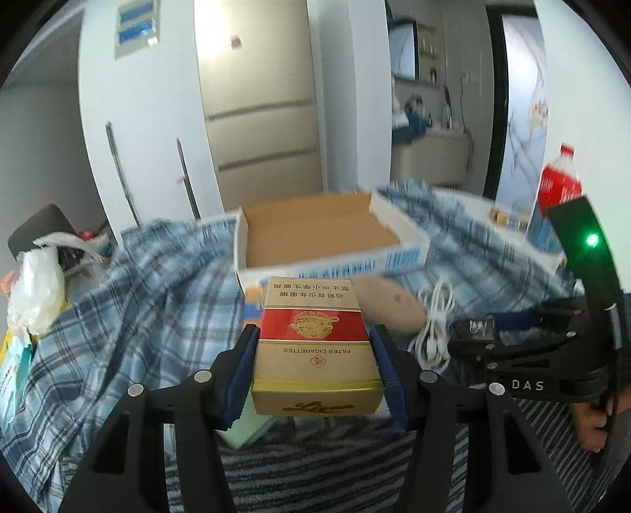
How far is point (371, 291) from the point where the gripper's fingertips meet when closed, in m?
0.11

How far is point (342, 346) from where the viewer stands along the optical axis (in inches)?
4.26

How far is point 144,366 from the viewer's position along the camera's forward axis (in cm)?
18.6

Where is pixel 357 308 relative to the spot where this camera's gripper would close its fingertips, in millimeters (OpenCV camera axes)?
(24, -11, 4)

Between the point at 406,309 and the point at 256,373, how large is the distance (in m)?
0.17

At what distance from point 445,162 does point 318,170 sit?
1.01 metres

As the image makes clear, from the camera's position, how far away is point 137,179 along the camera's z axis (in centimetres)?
122.9

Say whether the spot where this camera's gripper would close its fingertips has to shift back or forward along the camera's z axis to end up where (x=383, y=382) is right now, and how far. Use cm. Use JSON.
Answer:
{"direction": "back", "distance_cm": 4.4}

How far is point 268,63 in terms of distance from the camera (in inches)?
30.71

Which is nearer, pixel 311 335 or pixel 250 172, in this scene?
pixel 311 335

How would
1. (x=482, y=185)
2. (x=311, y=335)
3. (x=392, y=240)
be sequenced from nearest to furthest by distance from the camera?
(x=311, y=335), (x=392, y=240), (x=482, y=185)

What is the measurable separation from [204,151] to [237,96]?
0.62m

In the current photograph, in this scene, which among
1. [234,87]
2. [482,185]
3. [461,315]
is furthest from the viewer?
[482,185]

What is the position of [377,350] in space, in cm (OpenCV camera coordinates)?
(2.8, 3.8, 10.2)

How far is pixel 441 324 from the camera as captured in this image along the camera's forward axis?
0.21 meters

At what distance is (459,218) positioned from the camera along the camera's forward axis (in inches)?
13.32

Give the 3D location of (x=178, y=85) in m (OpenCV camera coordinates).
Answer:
(-0.847, -1.122, 1.008)

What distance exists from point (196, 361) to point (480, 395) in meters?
0.24

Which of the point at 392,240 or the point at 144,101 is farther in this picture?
the point at 144,101

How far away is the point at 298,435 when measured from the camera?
0.14 meters

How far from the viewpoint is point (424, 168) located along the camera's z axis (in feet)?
4.74

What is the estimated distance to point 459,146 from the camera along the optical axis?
55.21 inches

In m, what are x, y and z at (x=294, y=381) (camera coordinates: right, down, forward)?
(-0.008, 0.046, 0.090)

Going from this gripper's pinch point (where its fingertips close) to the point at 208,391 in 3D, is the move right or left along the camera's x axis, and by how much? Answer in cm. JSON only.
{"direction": "left", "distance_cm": 3.4}

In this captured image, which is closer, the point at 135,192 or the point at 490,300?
the point at 490,300

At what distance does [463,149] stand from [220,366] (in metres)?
2.00

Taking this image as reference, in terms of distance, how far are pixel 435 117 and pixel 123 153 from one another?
2479mm
